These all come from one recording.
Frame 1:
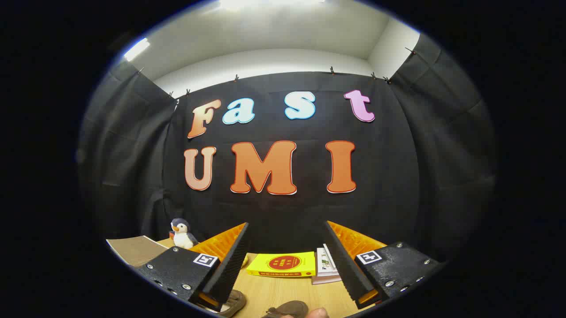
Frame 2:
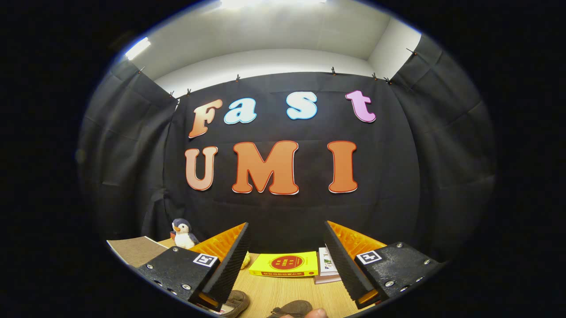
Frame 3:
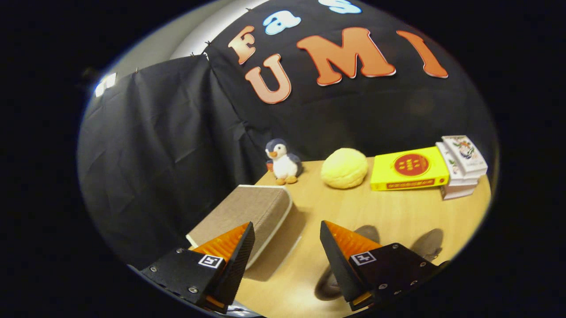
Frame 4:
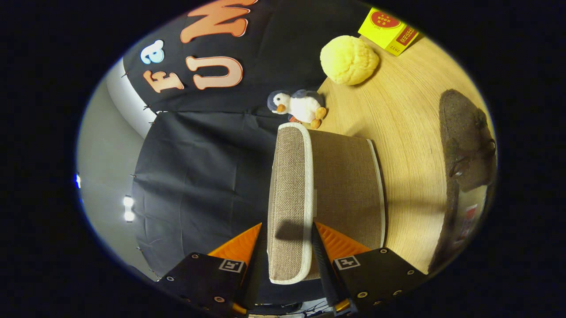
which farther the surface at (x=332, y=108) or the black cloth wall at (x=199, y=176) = the black cloth wall at (x=199, y=176)
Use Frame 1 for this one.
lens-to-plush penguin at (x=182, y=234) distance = 49.4 cm
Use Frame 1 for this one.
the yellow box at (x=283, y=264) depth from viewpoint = 44.3 cm
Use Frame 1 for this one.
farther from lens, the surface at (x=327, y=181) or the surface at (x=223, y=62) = the surface at (x=223, y=62)
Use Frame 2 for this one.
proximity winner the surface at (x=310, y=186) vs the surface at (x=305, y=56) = the surface at (x=310, y=186)
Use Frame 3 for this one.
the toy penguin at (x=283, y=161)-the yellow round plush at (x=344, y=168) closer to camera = the yellow round plush
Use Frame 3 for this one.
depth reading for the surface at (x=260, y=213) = 29.5 cm
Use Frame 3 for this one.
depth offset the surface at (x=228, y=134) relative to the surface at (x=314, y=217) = 55.1 cm
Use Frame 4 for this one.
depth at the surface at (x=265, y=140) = 99.4 cm
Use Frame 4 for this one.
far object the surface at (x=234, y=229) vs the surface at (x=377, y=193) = the surface at (x=234, y=229)
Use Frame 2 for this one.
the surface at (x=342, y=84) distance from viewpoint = 87.2 cm
